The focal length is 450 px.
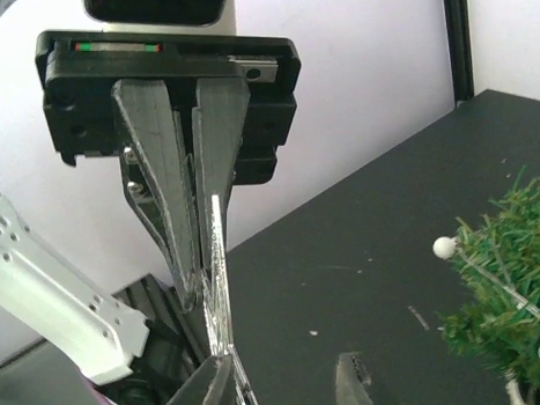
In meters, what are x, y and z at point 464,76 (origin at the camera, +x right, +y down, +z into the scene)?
(0.397, -0.256, 0.925)

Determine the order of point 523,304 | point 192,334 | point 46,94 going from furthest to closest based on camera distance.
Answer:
point 192,334 → point 523,304 → point 46,94

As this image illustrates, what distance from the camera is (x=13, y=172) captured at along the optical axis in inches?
25.23

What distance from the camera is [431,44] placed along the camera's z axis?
88.5 centimetres

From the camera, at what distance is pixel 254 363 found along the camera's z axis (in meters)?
0.566

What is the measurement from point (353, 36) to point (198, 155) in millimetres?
721

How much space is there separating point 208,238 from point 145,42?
7.9cm

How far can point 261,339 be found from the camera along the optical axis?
59.4cm

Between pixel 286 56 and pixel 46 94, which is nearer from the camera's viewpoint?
pixel 46 94

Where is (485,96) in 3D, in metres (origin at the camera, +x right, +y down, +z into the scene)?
(0.424, -0.208, 0.892)

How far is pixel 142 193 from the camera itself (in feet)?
0.619

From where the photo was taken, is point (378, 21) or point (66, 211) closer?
point (66, 211)

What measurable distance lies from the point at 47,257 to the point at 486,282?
0.343m

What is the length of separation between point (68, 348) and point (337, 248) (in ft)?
1.328

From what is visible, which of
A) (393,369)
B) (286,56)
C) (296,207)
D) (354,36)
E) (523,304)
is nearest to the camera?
(286,56)

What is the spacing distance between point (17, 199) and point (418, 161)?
643 mm

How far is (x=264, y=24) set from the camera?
2.371 feet

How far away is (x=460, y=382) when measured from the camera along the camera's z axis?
0.459 meters

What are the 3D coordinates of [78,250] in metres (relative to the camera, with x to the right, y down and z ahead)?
(-0.308, 0.077, 0.725)

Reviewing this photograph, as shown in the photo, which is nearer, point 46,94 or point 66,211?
point 46,94

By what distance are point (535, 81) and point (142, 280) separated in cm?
78.2

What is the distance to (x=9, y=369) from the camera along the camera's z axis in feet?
2.340

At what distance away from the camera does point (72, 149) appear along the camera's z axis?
0.192 meters
